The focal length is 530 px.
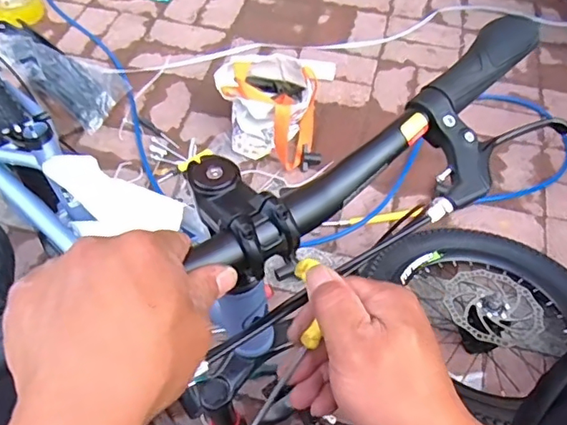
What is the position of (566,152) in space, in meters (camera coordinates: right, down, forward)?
(0.626, -0.132, 1.174)

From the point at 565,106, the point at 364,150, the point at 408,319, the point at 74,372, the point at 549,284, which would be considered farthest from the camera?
the point at 565,106

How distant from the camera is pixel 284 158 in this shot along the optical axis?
43.49 inches

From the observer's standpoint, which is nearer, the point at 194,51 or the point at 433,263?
the point at 433,263

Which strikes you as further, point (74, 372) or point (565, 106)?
point (565, 106)

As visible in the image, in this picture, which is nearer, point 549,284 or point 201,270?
point 201,270

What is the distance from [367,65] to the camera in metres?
1.36

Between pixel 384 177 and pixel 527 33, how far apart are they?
688 mm

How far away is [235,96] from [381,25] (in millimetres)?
581

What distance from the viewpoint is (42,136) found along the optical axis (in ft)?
2.26

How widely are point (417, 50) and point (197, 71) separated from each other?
0.58 meters

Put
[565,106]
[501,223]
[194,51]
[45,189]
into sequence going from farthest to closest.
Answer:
[194,51] → [565,106] → [501,223] → [45,189]

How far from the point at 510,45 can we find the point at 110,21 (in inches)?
50.15

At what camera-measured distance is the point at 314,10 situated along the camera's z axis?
4.935 ft

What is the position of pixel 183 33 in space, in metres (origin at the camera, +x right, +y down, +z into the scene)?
(-0.268, -0.479, 1.423)

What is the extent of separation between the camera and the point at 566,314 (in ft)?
2.82

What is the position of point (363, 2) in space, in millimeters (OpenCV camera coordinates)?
(231, -607, 1534)

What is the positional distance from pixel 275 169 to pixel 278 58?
0.23 m

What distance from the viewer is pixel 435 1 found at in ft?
5.07

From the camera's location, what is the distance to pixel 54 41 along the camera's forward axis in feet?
4.62

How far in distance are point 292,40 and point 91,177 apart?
902 mm

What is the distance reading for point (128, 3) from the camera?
149.1 cm

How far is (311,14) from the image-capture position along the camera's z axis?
1.49 m
